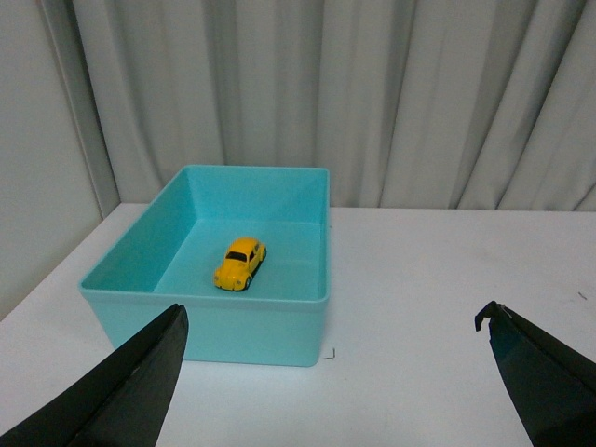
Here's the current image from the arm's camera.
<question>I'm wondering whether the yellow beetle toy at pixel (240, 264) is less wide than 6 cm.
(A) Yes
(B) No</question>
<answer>(A) Yes</answer>
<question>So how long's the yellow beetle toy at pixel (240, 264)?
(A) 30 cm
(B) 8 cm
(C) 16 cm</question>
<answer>(B) 8 cm</answer>
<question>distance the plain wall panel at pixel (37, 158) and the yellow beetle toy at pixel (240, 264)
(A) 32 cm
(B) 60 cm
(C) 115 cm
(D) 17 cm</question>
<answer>(A) 32 cm</answer>
